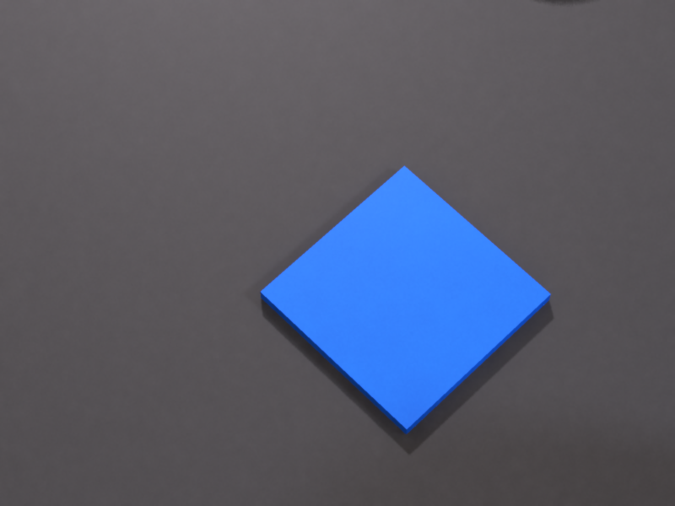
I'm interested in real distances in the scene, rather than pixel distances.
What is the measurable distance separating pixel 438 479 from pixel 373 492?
0.055 ft

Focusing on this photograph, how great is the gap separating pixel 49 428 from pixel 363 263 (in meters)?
0.09

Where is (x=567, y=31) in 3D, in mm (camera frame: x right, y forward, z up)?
(66, 516, 63)

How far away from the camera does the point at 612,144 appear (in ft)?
1.64

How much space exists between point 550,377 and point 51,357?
130 millimetres

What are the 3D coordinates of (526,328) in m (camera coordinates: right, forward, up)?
(0.050, 0.475, -0.020)

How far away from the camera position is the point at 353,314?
0.47 m

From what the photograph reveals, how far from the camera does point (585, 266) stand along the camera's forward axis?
19.02 inches

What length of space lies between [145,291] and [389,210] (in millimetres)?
69

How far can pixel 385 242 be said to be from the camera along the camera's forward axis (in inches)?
18.98

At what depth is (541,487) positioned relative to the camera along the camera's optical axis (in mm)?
456

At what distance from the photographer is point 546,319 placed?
0.48 m

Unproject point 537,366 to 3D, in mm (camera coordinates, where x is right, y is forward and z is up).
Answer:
(52, 470, -30)

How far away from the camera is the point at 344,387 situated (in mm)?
468

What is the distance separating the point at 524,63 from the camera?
0.51 meters

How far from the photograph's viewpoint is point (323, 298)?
18.69 inches

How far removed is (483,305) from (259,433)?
6.7cm

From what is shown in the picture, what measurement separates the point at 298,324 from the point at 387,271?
0.092 feet
